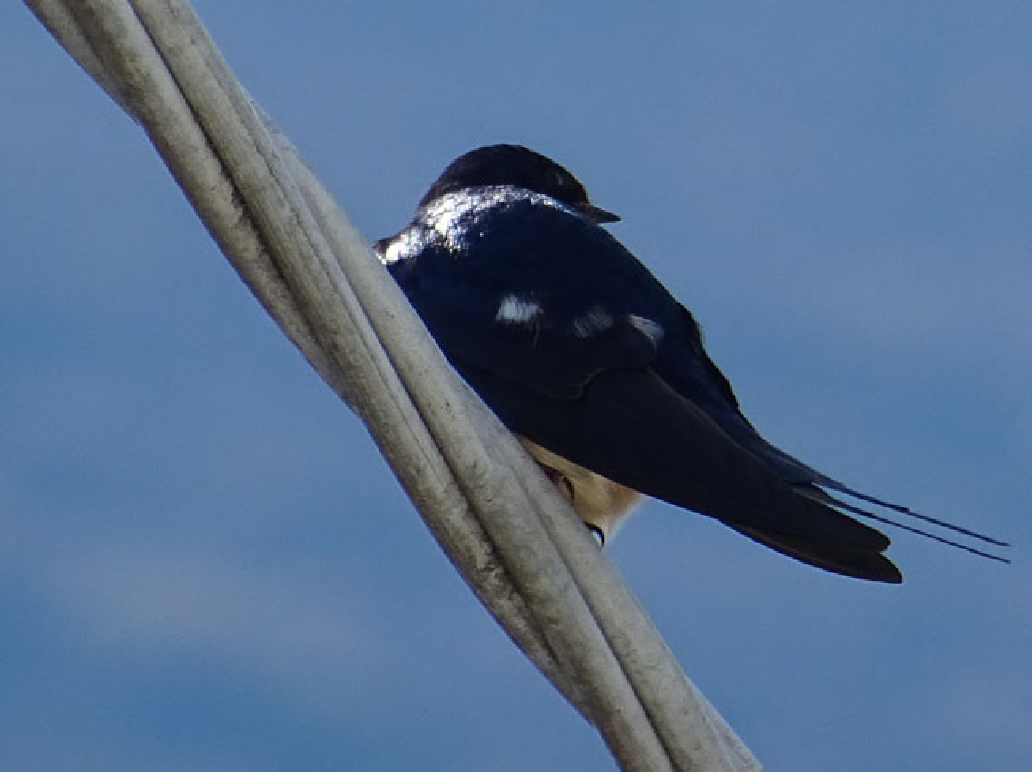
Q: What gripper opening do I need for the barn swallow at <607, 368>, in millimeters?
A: 45 mm
